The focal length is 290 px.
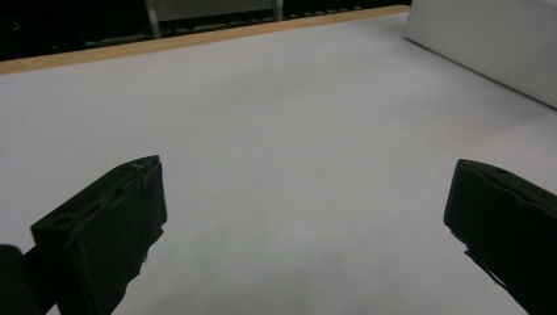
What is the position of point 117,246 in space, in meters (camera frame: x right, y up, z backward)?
(-0.037, -0.020, -0.065)

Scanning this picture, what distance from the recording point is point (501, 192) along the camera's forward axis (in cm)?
6.9

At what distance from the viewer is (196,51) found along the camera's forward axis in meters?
0.388

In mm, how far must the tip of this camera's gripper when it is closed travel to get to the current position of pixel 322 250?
86

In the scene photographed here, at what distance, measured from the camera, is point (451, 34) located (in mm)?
382

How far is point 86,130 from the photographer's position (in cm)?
25.5

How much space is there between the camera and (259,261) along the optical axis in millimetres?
172

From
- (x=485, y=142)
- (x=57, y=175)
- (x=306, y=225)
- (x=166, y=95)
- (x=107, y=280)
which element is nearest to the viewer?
(x=107, y=280)

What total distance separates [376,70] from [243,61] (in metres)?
0.173

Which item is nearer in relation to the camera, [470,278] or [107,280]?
[107,280]

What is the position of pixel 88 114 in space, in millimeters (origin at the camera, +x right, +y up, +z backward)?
(-183, 42, -273)

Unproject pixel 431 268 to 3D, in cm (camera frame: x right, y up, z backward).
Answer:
(9.4, -6.8, -17.4)

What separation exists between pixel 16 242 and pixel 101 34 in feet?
6.821

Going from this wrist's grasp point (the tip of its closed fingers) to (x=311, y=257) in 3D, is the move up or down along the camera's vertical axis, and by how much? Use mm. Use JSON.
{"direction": "down", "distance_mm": 54}

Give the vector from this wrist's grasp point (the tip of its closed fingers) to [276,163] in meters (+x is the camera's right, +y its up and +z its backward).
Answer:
(-0.011, 0.003, -0.122)

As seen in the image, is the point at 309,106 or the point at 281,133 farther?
the point at 309,106

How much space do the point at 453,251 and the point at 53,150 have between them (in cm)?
31.2

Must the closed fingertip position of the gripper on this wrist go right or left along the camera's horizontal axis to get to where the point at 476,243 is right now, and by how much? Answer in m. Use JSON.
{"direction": "right", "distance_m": 0.045}

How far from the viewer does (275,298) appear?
0.516ft

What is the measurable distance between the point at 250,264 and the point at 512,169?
0.774 ft

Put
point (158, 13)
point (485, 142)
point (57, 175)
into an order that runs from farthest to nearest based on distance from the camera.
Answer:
point (158, 13) > point (485, 142) > point (57, 175)

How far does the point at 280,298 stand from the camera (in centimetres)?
15.7

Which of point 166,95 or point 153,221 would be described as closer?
point 153,221

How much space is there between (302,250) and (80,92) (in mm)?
287

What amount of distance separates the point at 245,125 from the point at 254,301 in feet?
0.526

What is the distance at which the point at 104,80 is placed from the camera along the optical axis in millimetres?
320

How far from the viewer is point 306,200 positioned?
209 mm
